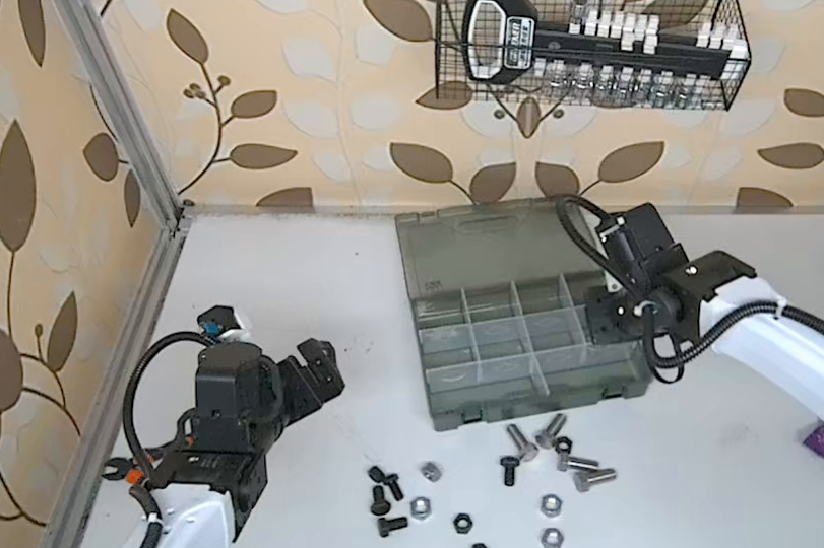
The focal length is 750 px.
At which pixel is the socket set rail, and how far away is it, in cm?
(588, 57), 85.8 cm
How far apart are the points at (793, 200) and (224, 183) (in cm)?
94.5
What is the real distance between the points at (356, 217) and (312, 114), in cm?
18.3
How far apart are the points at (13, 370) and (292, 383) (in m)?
0.376
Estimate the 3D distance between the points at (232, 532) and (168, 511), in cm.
6.2
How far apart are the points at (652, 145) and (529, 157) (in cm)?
19.3
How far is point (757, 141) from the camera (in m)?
1.153
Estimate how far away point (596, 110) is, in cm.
112.5
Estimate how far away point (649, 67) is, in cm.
86.6
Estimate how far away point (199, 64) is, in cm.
105.9
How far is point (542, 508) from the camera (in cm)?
90.8
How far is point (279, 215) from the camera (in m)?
1.228
